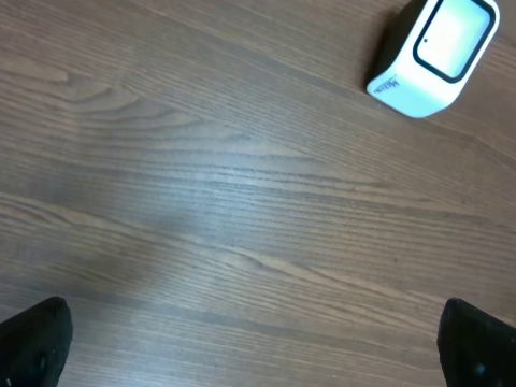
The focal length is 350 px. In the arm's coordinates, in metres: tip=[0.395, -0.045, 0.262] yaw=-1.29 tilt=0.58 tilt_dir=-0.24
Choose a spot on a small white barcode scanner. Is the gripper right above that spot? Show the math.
Small white barcode scanner: at (441, 31)
Spot straight below the gripper: (167, 235)
Gap right in the image ≈ 0.268 m
Gap up in the image ≈ 0.216 m
Image right, in the arm's axes = (cos(yaw), sin(yaw)) = (cos(-1.29), sin(-1.29)) = (0.277, -0.961)
Image up, in the arm's axes = (-sin(yaw), cos(yaw)) = (0.961, 0.277)
Move = gap right * image right + gap up * image up = 0.268 * (0.277, -0.961) + 0.216 * (0.961, 0.277) = (0.282, -0.198) m
Goal = tip + move = (0.395, -0.045) + (0.282, -0.198) = (0.677, -0.243) m
Length of the move = sqrt(0.282^2 + (-0.198)^2) = 0.345 m
Lined up (within 0.02 m)? 0.345 >= 0.02, so no
